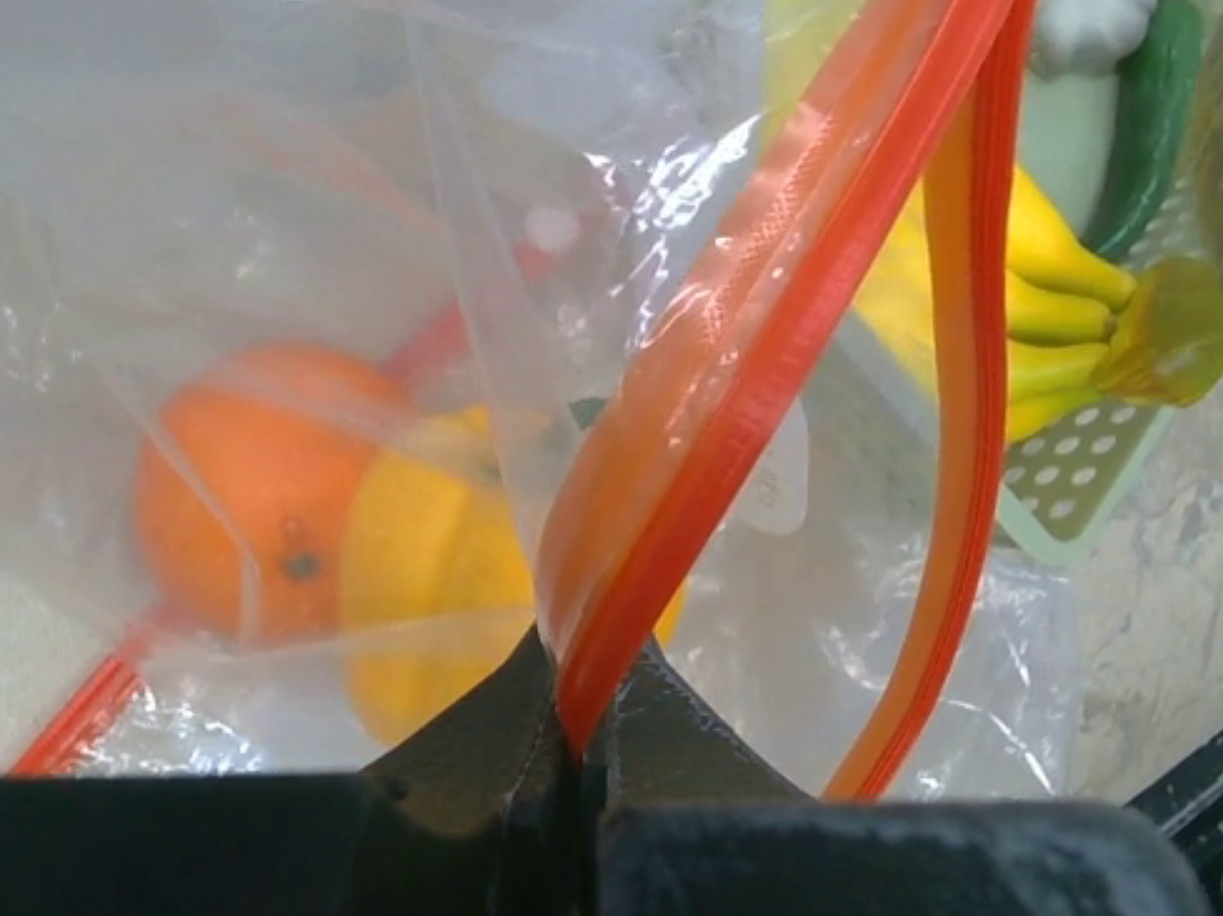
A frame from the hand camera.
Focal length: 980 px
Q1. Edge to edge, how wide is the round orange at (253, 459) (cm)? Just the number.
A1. 6

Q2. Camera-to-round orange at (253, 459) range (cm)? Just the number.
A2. 29

